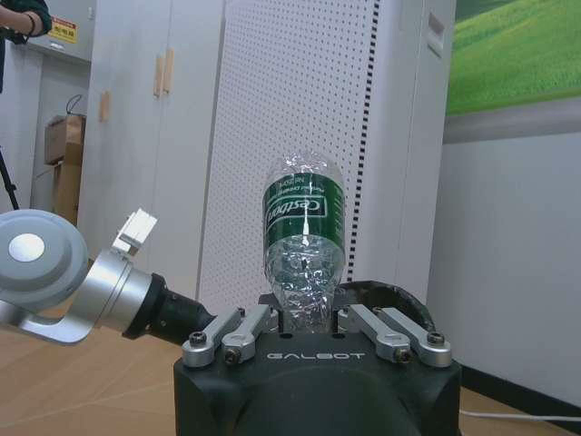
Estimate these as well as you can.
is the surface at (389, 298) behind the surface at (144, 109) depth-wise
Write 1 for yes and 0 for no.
0
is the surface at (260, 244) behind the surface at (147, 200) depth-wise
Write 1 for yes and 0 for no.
0
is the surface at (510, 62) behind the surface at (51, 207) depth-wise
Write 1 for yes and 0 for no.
0
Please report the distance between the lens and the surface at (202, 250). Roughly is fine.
1085 millimeters
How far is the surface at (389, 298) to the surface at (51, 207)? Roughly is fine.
2666 millimeters
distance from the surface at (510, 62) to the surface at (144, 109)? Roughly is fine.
1309 millimeters
